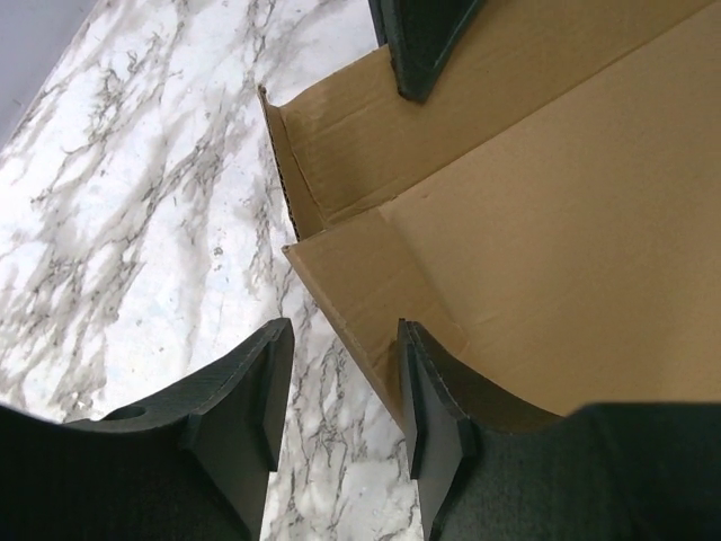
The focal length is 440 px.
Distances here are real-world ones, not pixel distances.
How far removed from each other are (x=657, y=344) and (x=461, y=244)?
0.311 feet

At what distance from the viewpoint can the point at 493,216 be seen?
194 millimetres

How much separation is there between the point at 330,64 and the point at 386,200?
212mm

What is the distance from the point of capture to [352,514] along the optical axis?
0.23 metres

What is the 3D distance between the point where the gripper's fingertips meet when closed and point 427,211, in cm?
7.4

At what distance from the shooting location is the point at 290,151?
0.600 feet

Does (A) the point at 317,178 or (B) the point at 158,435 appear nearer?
(B) the point at 158,435

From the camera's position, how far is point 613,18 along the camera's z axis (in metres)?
0.20

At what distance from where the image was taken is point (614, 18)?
19.5 cm

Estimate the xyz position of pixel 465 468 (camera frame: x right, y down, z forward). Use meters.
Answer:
(0.015, 0.027, 0.063)

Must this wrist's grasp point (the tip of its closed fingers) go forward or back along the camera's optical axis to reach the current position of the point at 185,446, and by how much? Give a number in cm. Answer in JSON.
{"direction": "back", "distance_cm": 8.4}

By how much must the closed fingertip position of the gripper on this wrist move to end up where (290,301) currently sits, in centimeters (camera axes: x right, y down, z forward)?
(-4.2, -0.2, 13.9)

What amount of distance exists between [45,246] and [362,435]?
310 millimetres

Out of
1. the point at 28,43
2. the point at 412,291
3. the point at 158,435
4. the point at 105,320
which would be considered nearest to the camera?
the point at 158,435

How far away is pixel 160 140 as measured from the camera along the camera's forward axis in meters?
0.37

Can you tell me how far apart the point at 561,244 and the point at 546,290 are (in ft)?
0.07

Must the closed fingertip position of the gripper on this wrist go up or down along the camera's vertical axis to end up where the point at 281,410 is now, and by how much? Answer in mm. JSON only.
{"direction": "down", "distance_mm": 23}

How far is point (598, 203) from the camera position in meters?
0.19

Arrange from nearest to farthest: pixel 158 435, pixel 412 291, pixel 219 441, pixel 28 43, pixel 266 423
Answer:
pixel 158 435 < pixel 219 441 < pixel 266 423 < pixel 412 291 < pixel 28 43

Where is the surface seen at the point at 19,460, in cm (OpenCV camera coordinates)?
(-3.1, 1.6, 3.9)

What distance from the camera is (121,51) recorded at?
433 millimetres

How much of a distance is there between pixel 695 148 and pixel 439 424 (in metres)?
0.19

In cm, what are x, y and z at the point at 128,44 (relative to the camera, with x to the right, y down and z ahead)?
(-23.4, -23.0, 43.4)

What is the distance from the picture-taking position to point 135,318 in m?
0.31

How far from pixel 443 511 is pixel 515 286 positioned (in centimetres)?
12.9

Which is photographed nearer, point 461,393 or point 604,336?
point 461,393
